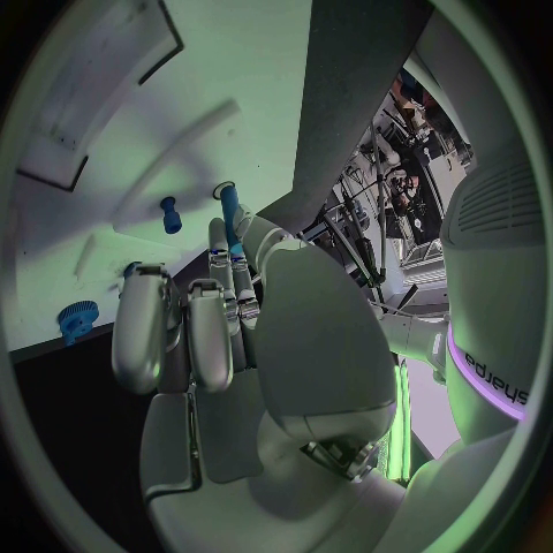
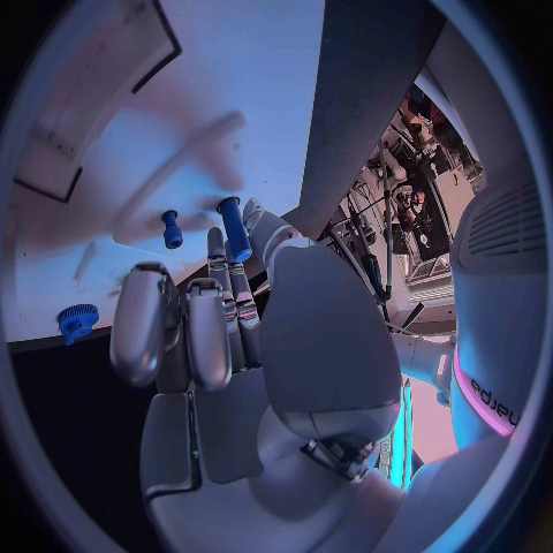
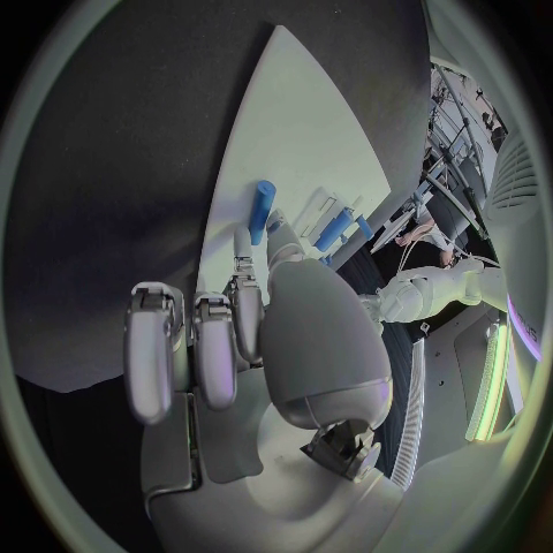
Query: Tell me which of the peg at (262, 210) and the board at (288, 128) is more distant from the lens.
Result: The peg.
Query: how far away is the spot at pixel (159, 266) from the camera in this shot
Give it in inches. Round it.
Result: Around 5 inches.
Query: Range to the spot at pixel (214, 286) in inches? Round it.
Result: Around 7 inches.
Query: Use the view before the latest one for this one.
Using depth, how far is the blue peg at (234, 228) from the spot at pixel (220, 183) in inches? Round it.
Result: Around 1 inch.
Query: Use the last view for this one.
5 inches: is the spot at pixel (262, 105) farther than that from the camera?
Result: No.
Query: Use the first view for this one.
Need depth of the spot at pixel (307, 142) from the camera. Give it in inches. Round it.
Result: Around 6 inches.
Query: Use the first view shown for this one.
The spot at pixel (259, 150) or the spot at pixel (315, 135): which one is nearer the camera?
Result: The spot at pixel (259, 150).
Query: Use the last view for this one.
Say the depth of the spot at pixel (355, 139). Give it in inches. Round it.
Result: Around 5 inches.
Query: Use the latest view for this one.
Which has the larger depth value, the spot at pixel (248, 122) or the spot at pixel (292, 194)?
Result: The spot at pixel (292, 194).
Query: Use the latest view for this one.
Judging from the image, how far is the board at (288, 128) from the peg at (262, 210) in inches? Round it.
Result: Around 2 inches.
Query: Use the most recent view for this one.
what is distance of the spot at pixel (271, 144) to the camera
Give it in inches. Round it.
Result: Around 4 inches.
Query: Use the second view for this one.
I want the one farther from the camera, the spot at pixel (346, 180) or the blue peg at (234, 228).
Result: The spot at pixel (346, 180).
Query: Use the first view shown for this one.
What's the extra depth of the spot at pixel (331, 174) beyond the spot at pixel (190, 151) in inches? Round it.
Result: Around 7 inches.
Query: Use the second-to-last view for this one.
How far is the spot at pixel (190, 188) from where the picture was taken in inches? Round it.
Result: Around 4 inches.
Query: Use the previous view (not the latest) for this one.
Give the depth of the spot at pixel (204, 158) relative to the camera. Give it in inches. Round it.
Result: Around 3 inches.
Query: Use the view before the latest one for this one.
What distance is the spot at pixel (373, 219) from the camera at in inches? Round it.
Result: Around 96 inches.
